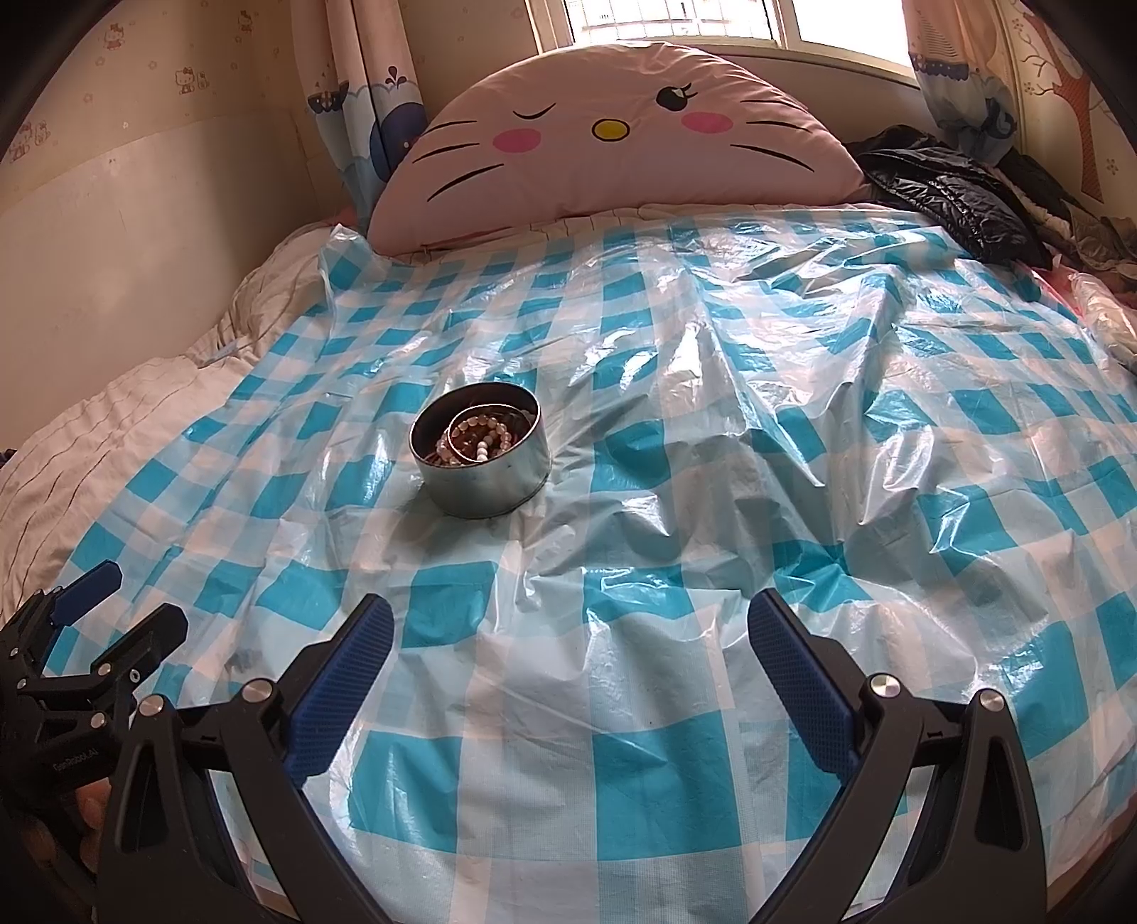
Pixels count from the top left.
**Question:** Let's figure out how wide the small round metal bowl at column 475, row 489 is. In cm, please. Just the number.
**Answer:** 8.7

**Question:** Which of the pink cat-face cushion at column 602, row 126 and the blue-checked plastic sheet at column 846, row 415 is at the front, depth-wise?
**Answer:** blue-checked plastic sheet

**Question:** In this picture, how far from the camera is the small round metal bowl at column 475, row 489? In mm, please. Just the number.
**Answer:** 280

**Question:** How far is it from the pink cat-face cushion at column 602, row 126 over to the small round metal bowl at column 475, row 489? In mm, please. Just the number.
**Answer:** 810

